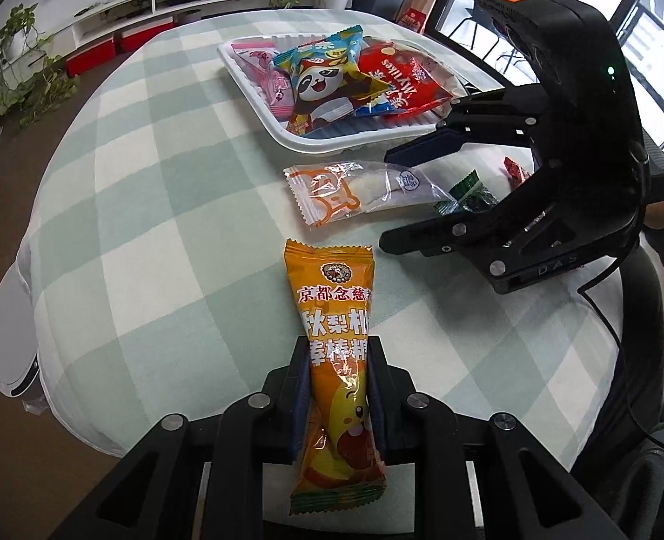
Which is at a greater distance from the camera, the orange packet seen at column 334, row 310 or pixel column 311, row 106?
Pixel column 311, row 106.
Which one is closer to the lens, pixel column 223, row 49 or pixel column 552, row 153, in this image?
Pixel column 552, row 153.
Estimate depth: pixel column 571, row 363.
17.0cm.
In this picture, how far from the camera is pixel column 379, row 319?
15.7cm.
